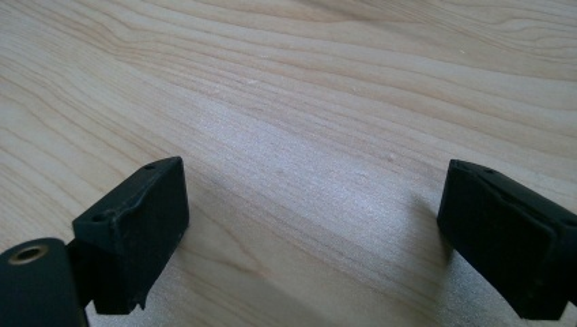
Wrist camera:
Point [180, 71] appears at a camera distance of 5.1 in.
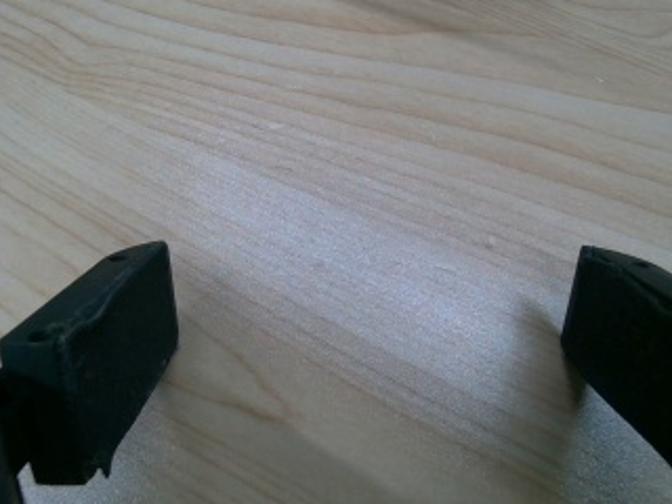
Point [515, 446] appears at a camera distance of 3.6 in.
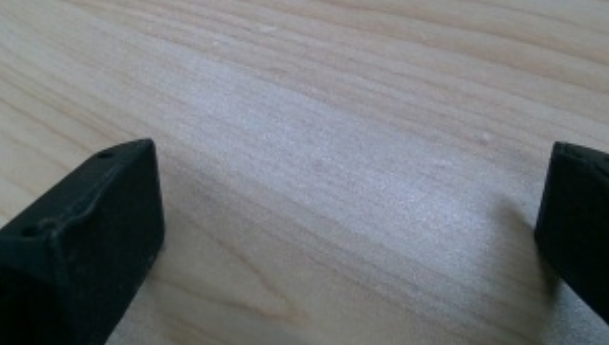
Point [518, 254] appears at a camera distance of 3.9 in.
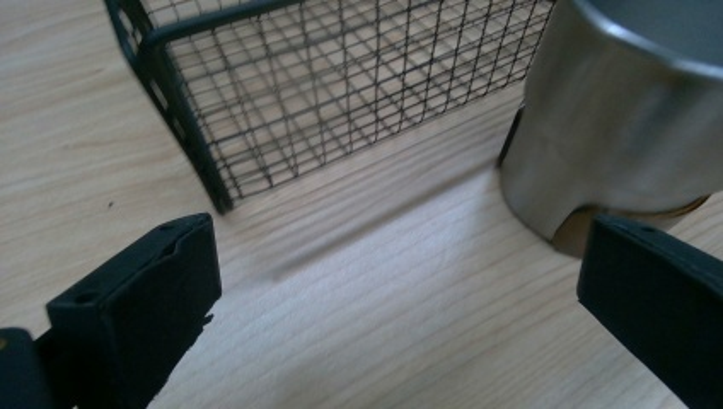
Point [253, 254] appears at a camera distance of 5.9 in.
